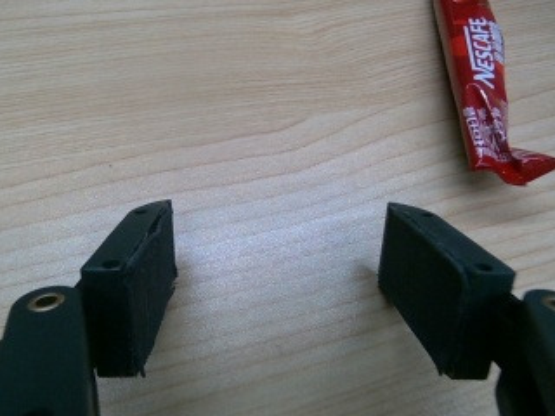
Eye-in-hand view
Which is the more faraway one, point column 359, row 271 or point column 316, row 73?
=> Point column 316, row 73
Distance of the stick at column 493, row 96 from the lens? Report lengths in mm.
=> 136mm
Give me the depth of point column 344, row 120. Report lengths in mm.
=> 142mm
